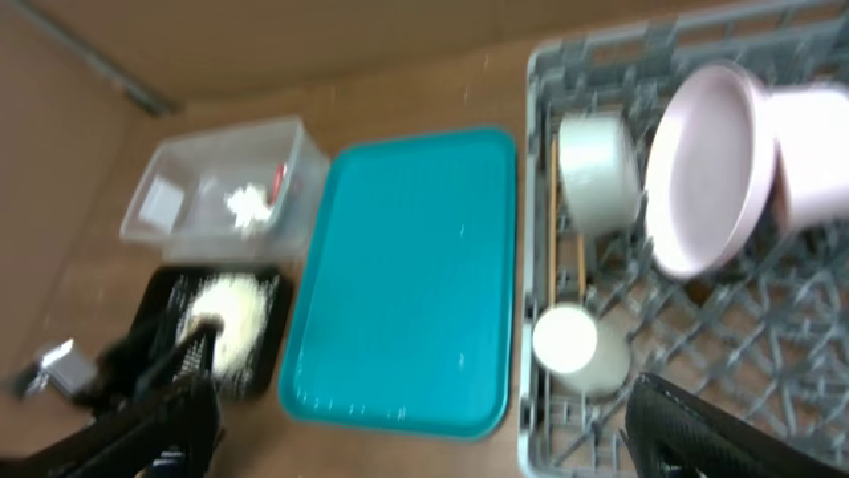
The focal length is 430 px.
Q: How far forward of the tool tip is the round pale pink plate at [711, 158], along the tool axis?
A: roughly 12.4in
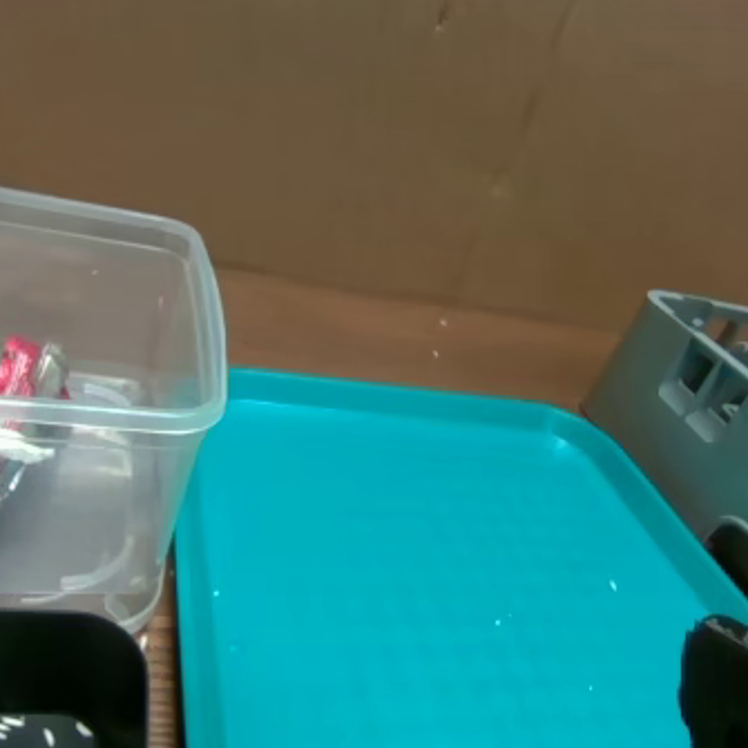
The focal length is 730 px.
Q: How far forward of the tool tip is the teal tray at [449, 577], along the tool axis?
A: roughly 8.3in
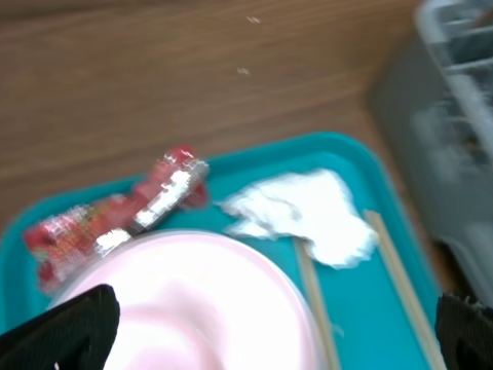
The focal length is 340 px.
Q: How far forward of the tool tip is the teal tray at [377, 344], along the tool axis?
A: roughly 4.2in
